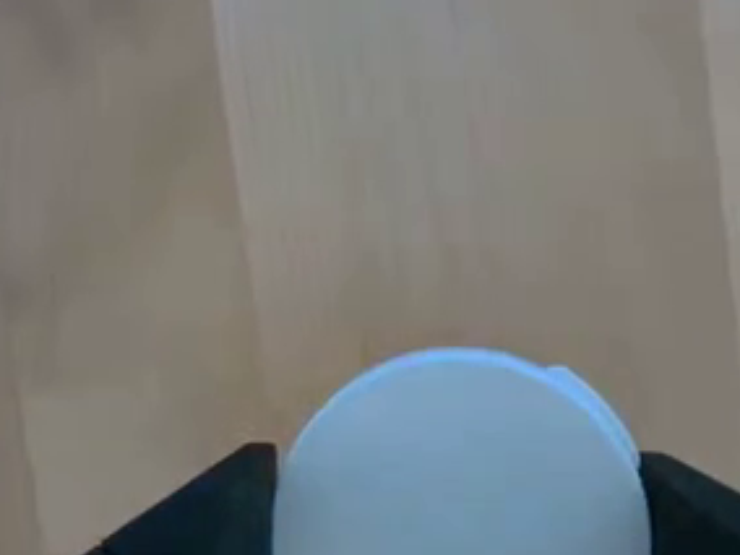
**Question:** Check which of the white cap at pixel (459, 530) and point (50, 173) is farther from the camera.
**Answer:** Point (50, 173).

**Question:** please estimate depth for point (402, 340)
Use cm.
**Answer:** 16.4 cm.

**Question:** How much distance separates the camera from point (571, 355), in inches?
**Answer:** 6.5 in.

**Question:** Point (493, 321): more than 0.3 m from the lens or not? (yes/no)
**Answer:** No.

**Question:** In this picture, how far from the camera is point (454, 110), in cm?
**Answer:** 16.5 cm.

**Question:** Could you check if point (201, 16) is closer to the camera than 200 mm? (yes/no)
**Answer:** Yes.

